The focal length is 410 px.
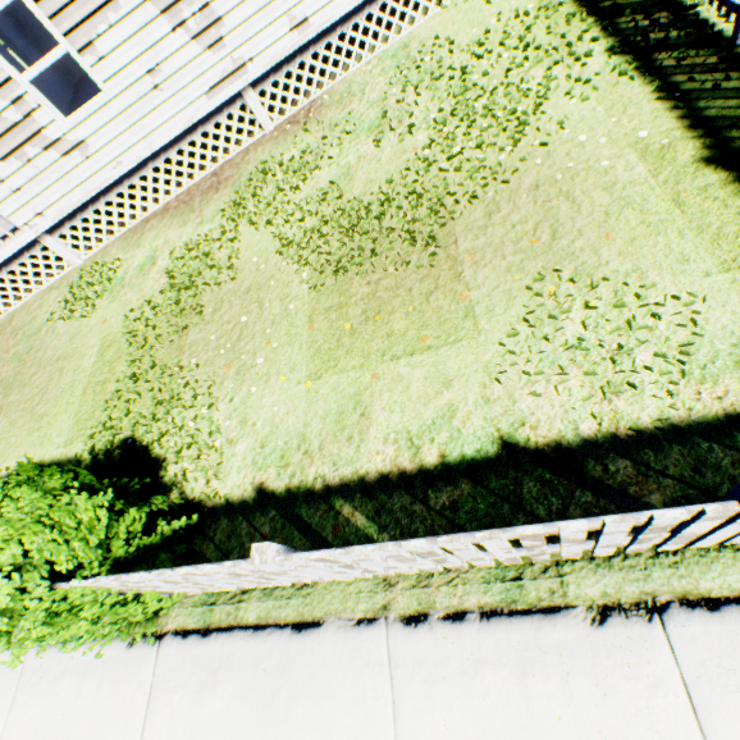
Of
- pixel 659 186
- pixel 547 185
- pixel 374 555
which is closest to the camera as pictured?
pixel 374 555

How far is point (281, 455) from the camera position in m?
4.34

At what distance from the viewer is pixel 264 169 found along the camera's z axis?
24.3 feet

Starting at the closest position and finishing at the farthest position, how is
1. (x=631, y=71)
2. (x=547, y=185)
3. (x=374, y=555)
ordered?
(x=374, y=555)
(x=547, y=185)
(x=631, y=71)

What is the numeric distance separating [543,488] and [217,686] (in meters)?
3.10

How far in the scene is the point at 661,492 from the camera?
2.97 m

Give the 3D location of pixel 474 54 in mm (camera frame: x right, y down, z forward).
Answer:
(1679, -5124, 6625)

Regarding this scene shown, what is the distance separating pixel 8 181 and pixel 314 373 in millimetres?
7249

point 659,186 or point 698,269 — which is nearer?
point 698,269

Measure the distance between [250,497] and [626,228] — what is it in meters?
4.64

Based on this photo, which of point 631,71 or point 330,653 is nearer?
point 330,653

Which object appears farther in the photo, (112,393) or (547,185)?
(112,393)

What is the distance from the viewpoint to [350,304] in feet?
16.5

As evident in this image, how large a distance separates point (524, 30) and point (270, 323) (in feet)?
19.9

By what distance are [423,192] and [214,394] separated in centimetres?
383

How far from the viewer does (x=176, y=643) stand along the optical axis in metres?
3.67

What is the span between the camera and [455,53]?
273 inches

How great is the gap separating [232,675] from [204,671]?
0.97ft

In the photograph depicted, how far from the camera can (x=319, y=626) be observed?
329 centimetres

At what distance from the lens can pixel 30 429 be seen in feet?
20.9

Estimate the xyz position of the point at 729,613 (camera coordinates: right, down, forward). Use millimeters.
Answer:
(2108, 1433, 2489)

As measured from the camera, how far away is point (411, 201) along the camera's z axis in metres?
5.45

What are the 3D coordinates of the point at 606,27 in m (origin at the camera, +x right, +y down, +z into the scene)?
(3.24, -4.71, 5.66)
